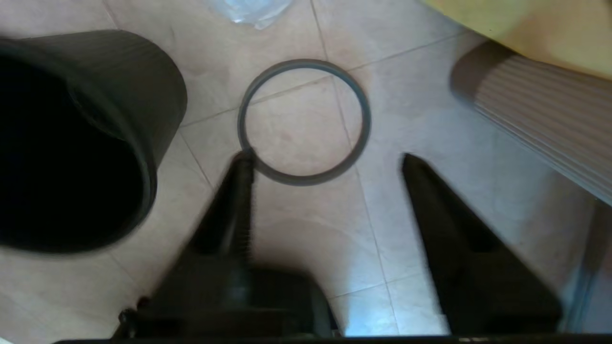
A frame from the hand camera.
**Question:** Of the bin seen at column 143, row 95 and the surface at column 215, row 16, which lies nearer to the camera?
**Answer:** the bin seen at column 143, row 95

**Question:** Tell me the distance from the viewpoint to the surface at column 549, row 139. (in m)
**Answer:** about 0.370 meters

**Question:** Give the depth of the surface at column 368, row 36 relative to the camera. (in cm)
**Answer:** about 53.3 centimeters

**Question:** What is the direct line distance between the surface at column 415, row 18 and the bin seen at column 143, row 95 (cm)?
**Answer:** about 44.6 centimeters

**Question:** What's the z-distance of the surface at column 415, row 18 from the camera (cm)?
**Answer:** about 52.3 centimeters

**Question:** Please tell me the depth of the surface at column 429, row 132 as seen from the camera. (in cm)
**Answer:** about 64.0 centimeters

